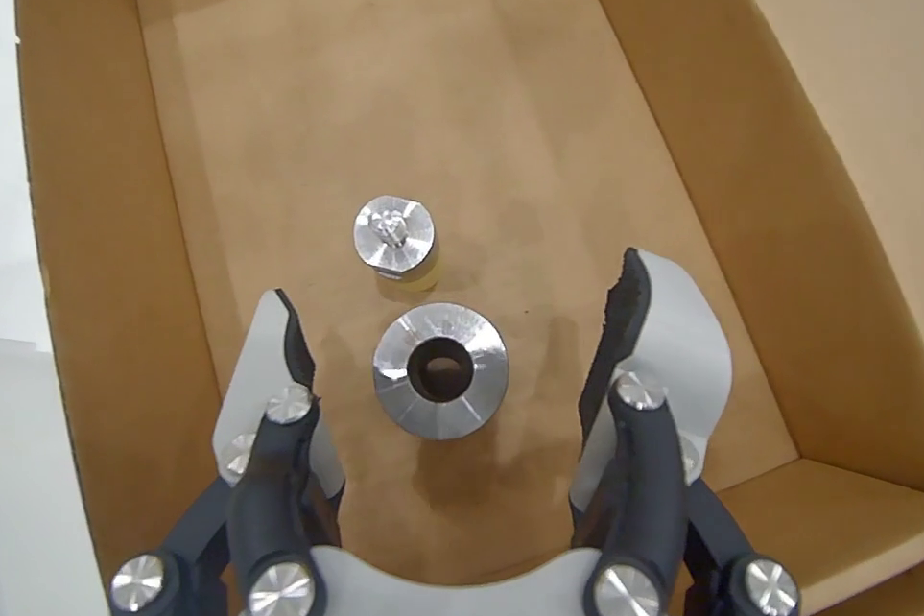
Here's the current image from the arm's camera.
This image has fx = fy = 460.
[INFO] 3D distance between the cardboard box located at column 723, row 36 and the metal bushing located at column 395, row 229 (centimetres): 12.0
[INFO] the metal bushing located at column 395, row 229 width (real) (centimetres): 2.5
